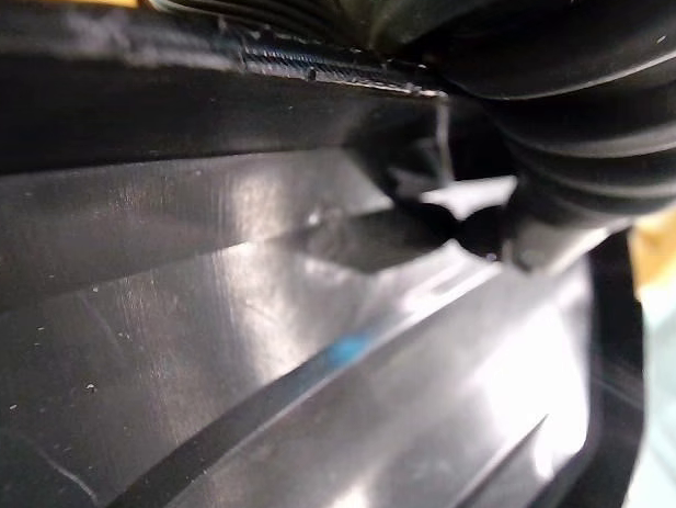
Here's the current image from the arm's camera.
* **camera range to the spot at pixel column 188, row 399:** 3.1in
* **the spot at pixel column 151, row 329 distance from viewpoint:** 2.9in
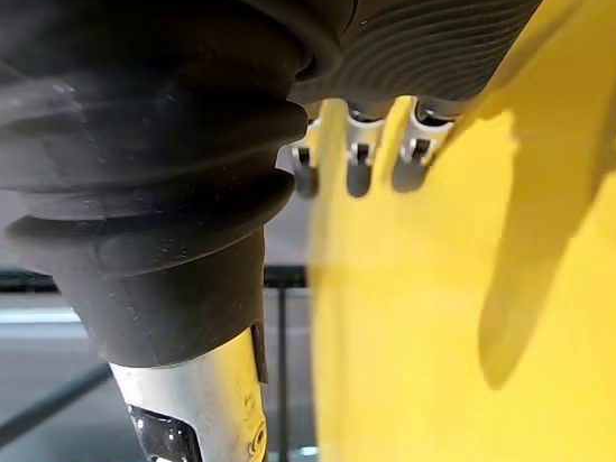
* **camera range to the spot at pixel column 558, row 110:** 4.6in
* **the spot at pixel column 488, row 234 distance from viewpoint:** 6.1in
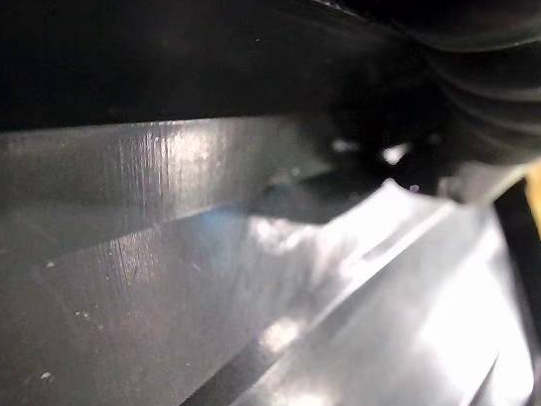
* **camera range to the spot at pixel column 292, row 223:** 4.2in
* **the spot at pixel column 214, row 268 distance from viewpoint:** 3.4in
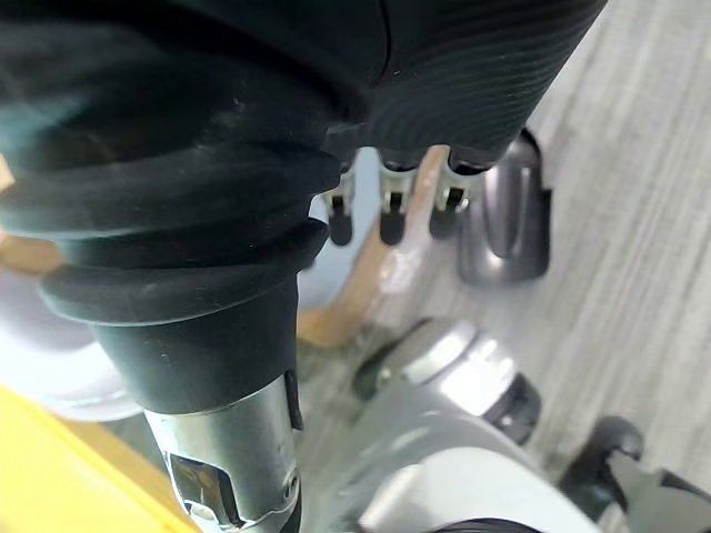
* **camera range to the spot at pixel column 689, row 416:** 20.3in
* **the spot at pixel column 603, row 358 distance from viewpoint:** 21.3in
